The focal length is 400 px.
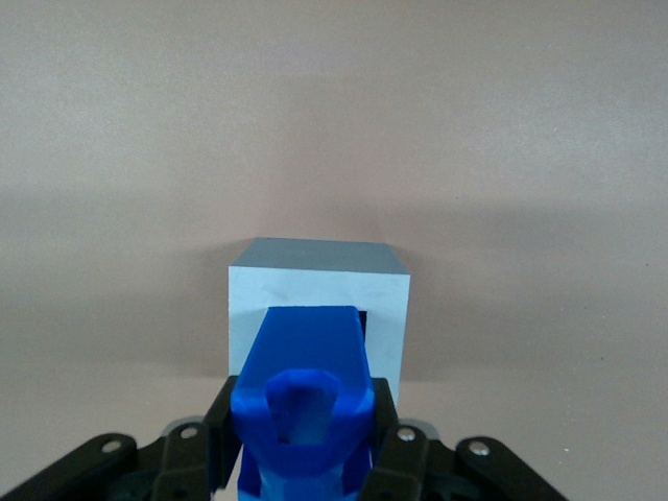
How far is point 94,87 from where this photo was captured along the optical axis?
251 mm

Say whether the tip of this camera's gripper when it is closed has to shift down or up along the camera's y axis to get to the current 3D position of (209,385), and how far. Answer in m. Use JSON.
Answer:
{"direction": "down", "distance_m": 0.047}

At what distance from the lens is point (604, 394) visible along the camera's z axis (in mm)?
312

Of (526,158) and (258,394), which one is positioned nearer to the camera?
(258,394)

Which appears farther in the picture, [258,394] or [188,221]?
[188,221]

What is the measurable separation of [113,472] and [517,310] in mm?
271

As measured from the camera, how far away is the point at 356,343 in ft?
0.522

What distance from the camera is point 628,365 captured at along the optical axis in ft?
1.009

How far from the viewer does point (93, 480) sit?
0.092 meters

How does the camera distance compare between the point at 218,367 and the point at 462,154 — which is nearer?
the point at 462,154

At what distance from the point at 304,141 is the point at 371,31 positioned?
0.261 feet

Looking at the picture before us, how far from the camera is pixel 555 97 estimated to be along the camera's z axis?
264 mm

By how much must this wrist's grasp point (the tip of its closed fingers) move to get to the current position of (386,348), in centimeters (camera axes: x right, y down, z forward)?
(3.5, -0.2, 5.7)

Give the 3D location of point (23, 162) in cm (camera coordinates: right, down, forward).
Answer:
(-20.5, -5.8, 25.9)

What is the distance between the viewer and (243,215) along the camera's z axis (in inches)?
10.70

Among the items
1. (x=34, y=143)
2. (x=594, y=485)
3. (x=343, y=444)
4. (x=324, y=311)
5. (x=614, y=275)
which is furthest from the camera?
(x=594, y=485)

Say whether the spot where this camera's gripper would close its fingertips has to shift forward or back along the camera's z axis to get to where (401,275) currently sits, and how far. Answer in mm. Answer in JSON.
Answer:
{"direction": "forward", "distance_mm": 48}

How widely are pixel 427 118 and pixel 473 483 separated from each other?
22.3 cm

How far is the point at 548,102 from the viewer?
264mm

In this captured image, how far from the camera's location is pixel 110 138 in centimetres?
25.8

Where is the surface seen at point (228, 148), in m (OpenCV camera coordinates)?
(-0.072, -0.067, 0.262)

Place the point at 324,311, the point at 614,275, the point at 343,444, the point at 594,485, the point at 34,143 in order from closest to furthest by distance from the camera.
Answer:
the point at 343,444 → the point at 324,311 → the point at 34,143 → the point at 614,275 → the point at 594,485

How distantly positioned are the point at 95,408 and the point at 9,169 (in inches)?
7.01

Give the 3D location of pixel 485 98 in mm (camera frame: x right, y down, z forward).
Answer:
(96, -100, 262)

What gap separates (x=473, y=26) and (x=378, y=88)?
0.071m

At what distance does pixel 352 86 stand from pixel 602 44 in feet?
0.541

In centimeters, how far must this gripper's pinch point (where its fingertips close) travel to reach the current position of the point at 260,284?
6.5
